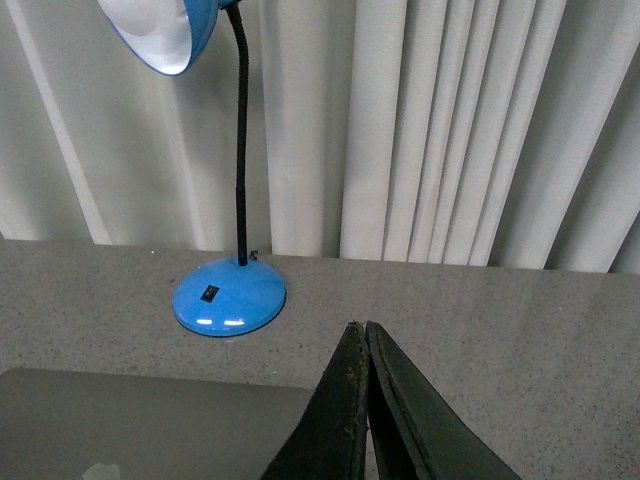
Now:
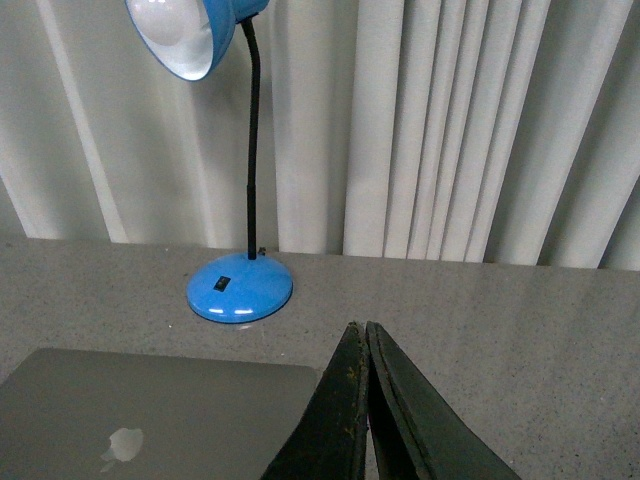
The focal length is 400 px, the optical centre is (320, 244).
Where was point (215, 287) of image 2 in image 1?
[203, 297]
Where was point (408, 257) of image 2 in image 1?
[409, 260]
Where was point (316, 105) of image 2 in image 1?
[311, 99]
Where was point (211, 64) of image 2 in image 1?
[191, 55]
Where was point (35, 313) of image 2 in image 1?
[8, 326]
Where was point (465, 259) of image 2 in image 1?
[469, 263]
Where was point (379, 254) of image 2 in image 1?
[378, 257]
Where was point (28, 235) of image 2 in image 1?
[5, 236]
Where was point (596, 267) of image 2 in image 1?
[607, 271]
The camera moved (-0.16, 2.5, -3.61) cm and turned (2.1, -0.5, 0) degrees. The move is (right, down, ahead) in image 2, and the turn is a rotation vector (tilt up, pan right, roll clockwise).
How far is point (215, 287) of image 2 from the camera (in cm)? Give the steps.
In image 1: (203, 297)
Lens distortion: small
With the camera's turn undone = (203, 297) rotated by (-2.1, 0.5, 0) degrees = (206, 312)
Disparity in y = 312 - 287 = 25 px
Pixels from centre = 312 - 244 = 68 px
Depth = (focal length * move down - pixels from centre * move ahead) / disparity = (400 * 2.5 - 68 * (-3.61)) / 25 = (1000 - (-245.48)) / 25 = 1245.48 / 25 = 49.8 cm
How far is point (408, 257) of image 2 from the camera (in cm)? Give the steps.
In image 1: (409, 260)
Lens distortion: small
With the camera's turn undone = (409, 260) rotated by (-2.1, 0.5, 0) degrees = (413, 275)
Disparity in y = 275 - 257 = 18 px
Pixels from centre = 275 - 244 = 31 px
Depth = (focal length * move down - pixels from centre * move ahead) / disparity = (400 * 2.5 - 31 * (-3.61)) / 18 = (1000 - (-111.91)) / 18 = 1111.91 / 18 = 61.8 cm
